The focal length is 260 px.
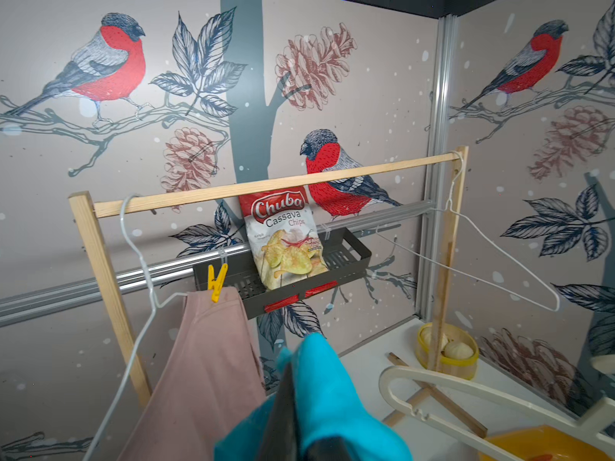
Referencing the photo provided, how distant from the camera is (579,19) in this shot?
566 millimetres

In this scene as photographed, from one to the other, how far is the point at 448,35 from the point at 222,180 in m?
0.767

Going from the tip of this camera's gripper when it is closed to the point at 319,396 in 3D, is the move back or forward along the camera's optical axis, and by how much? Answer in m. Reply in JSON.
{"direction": "back", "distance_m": 0.019}

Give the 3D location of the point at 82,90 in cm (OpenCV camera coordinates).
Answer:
(-38.5, -22.3, 41.9)

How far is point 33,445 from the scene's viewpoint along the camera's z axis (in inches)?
19.81

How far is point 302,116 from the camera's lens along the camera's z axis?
64.7cm

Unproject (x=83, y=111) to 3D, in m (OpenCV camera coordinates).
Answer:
(-0.388, -0.193, 0.428)

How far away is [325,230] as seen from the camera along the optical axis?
691 millimetres

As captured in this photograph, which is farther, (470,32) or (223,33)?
(470,32)

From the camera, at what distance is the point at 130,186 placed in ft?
1.614

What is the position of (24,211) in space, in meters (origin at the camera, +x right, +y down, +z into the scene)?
(-0.479, -0.030, 0.415)

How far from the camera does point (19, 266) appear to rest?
42.6cm

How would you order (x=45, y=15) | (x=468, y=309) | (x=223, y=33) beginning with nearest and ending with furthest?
(x=45, y=15) → (x=223, y=33) → (x=468, y=309)

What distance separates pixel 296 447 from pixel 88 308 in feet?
2.058

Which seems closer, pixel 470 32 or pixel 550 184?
pixel 550 184

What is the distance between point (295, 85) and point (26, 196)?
1.835ft

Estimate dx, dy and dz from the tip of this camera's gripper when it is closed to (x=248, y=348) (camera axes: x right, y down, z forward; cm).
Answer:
(-10.2, 14.7, 36.3)

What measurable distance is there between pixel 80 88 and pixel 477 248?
3.457ft

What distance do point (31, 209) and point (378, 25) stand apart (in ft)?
2.794

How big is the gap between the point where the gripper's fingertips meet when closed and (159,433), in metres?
0.245

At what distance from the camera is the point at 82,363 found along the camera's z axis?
0.519m

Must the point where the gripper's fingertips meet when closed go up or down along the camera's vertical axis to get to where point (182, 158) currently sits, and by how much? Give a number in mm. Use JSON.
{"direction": "up", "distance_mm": 191}

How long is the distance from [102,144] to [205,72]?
0.773 feet

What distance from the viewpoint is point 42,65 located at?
0.387 meters

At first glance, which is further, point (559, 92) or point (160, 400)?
point (559, 92)

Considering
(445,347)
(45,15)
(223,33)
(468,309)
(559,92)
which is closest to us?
(45,15)

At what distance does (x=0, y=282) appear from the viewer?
417mm
